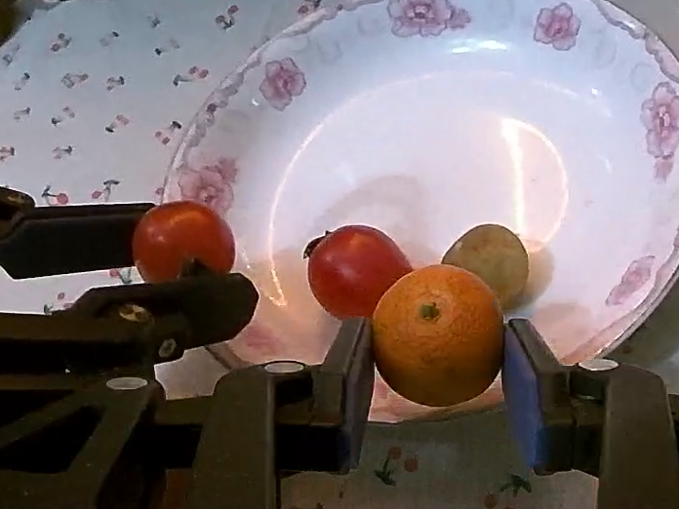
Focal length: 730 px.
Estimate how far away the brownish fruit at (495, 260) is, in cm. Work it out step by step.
True size ~ 2.4 cm
Edge pixels: (462, 235), (526, 284)
Size in pixels = sqrt((526 - 462)**2 + (284 - 235)**2) = 81 px
Distance = focal length * true size / size in pixels = 730 * 2.4 / 81 = 21.6 cm
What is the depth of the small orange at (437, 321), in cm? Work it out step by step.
True size ~ 2.8 cm
Edge pixels: (437, 264), (437, 406)
Size in pixels = 406 - 264 = 142 px
Distance = focal length * true size / size in pixels = 730 * 2.8 / 142 = 14.4 cm
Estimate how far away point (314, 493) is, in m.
0.193
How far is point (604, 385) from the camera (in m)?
0.096
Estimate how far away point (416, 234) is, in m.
0.243
